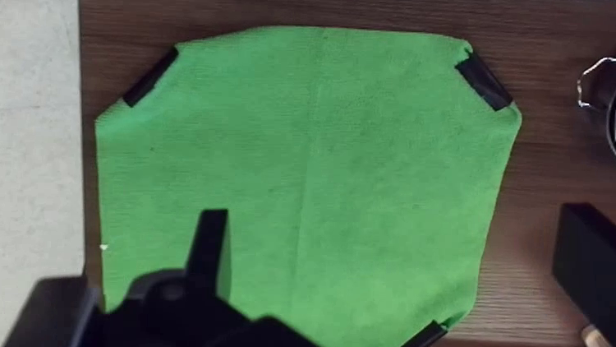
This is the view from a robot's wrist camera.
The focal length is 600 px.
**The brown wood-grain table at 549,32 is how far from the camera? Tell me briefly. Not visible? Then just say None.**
42 centimetres, roughly.

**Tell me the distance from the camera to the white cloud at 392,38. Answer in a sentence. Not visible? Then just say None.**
None

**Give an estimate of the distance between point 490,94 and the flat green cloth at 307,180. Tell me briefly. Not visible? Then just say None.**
Estimated: 15 centimetres.

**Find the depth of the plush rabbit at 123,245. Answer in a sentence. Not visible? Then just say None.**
None

